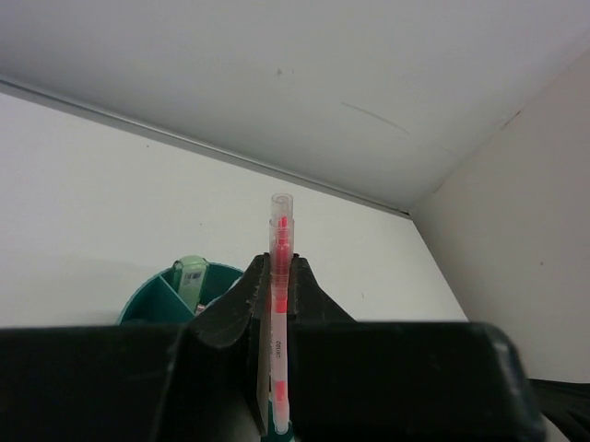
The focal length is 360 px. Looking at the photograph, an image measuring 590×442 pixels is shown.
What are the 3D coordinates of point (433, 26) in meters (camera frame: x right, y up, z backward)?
(0.211, 0.304, -0.558)

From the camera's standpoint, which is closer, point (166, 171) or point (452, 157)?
point (166, 171)

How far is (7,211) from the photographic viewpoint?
0.324m

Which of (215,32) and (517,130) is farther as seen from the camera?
(517,130)

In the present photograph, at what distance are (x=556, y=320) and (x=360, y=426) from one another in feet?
2.532

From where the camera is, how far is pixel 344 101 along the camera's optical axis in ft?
2.049

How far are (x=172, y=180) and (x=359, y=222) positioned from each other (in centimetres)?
36.0

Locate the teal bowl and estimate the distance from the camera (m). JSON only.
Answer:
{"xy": [152, 299], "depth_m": 0.267}

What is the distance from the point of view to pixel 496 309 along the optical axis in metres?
0.717

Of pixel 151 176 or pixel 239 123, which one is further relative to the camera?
pixel 239 123

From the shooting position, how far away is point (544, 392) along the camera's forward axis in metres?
0.259

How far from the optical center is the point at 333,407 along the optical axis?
0.030 m

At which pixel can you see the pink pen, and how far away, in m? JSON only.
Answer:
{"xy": [279, 226], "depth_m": 0.144}

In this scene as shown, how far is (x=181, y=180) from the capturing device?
0.480m

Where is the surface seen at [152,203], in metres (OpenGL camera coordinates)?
(-0.173, 0.020, -0.427)

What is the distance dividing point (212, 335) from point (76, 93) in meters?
0.546

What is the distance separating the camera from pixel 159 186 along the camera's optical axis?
452 millimetres

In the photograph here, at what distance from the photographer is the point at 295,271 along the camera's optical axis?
0.411 ft

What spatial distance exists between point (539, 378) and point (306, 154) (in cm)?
58.6
